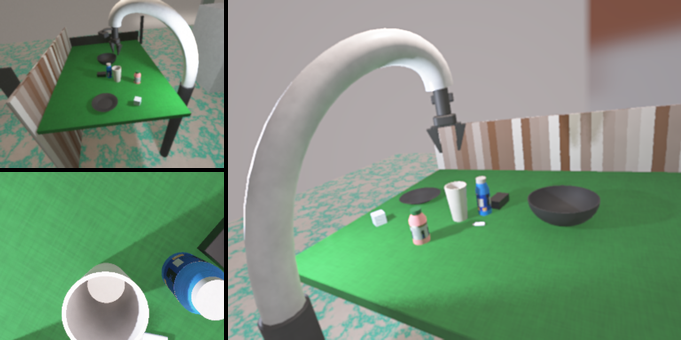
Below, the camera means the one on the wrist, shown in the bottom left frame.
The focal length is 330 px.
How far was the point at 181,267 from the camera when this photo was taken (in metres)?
0.289

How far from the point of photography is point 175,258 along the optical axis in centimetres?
32.8

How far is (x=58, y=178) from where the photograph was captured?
1.122 feet

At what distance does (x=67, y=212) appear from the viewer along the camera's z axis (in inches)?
13.64

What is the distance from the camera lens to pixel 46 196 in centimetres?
34.4

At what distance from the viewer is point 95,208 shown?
34.6 centimetres
